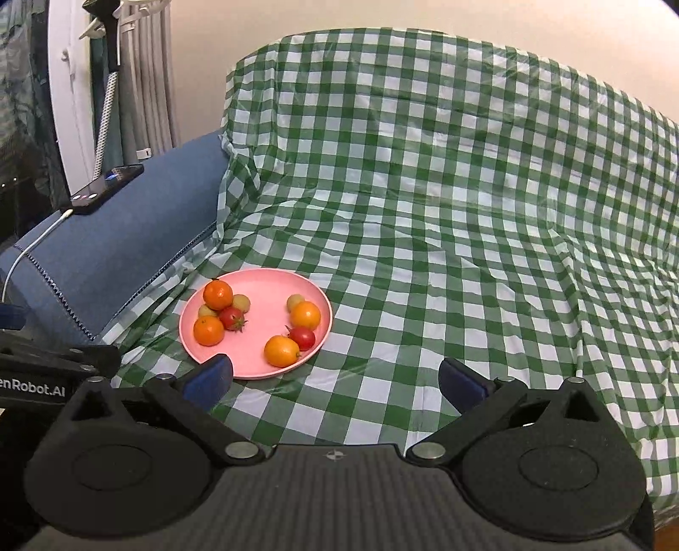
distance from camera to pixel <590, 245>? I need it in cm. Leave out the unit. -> 58.0
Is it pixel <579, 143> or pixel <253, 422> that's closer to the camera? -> pixel <253, 422>
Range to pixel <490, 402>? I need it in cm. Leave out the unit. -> 7.4
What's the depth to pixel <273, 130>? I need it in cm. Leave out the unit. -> 65.5
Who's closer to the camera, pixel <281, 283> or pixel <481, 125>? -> pixel <281, 283>
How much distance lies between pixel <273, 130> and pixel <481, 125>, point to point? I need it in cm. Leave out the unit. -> 46.7
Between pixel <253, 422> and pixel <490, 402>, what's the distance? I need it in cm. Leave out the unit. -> 28.9
